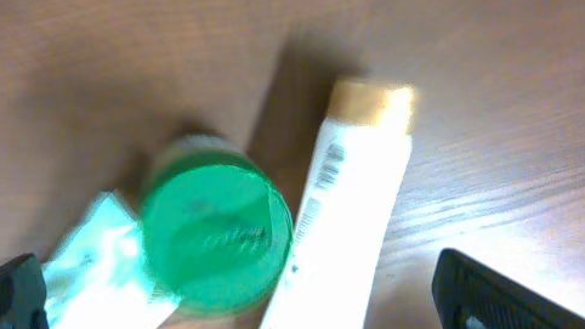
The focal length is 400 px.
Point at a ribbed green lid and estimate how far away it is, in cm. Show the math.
Position in the image: (214, 214)
Endpoints: (164, 176), (268, 292)
Size in the image = √((268 − 164)² + (292 − 176)²) = 156 px
Actual size ≈ 6.8 cm
Depth = focal length × actual size ÷ size in the image = 400 × 6.8 ÷ 156 = 17.4 cm
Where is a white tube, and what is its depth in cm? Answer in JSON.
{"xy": [314, 316], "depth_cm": 22.3}
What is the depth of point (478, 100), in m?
0.271
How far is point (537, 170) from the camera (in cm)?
28.7
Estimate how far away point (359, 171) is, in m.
0.209
